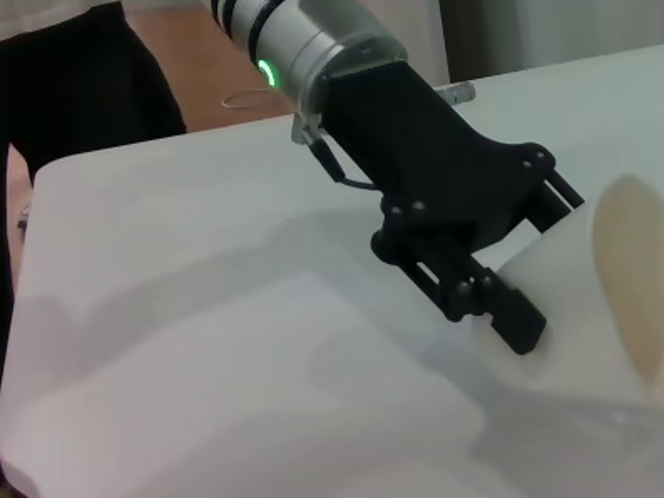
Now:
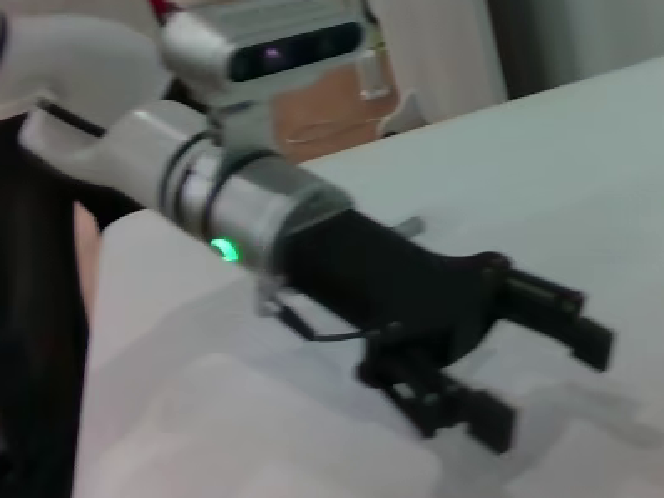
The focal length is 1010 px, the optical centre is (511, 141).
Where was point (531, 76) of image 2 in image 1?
[475, 69]
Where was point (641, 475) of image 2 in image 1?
[553, 444]
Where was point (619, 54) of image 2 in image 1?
[565, 52]
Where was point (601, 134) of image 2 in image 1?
[542, 125]
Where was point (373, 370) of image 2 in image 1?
moved
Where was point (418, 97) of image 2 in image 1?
hidden
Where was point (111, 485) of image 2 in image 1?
[31, 420]
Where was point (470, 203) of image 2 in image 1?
hidden
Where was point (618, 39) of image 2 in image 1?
[565, 37]
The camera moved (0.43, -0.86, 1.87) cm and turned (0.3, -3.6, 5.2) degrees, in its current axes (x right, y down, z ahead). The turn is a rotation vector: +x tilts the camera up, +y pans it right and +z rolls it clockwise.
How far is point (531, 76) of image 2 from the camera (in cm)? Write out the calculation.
In image 1: (475, 69)
Lens distortion: small
Corrected for the turn = (475, 69) rotated by (-0.3, 3.6, -5.2) degrees = (532, 75)
Shift in x = 532 - 531 = 1 px, too small to triangulate
Depth ≈ 192.8 cm
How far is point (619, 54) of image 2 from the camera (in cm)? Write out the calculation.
In image 1: (565, 52)
Lens distortion: small
Corrected for the turn = (565, 52) rotated by (-0.3, 3.6, -5.2) degrees = (621, 49)
Shift in y = 49 - 54 = -5 px, too small to triangulate
Depth ≈ 149.3 cm
